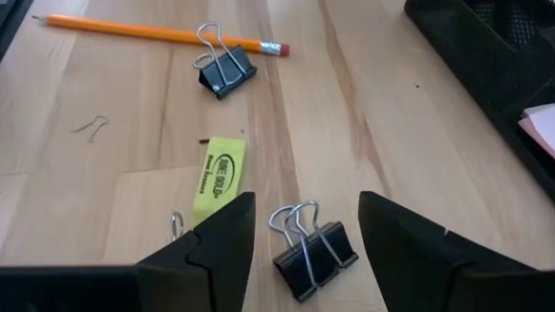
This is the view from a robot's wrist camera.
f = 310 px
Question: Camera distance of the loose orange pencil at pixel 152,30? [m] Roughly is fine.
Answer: The camera is 0.21 m from the loose orange pencil at pixel 152,30.

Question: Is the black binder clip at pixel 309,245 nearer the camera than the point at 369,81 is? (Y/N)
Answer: Y.

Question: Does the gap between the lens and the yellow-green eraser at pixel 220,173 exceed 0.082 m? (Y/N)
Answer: Y.

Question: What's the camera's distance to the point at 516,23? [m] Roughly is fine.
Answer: Estimated at 0.22 m.

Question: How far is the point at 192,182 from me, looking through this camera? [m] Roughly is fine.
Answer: 0.16 m from the camera.

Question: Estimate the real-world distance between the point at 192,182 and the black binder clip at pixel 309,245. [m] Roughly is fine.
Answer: I'd say 0.07 m.

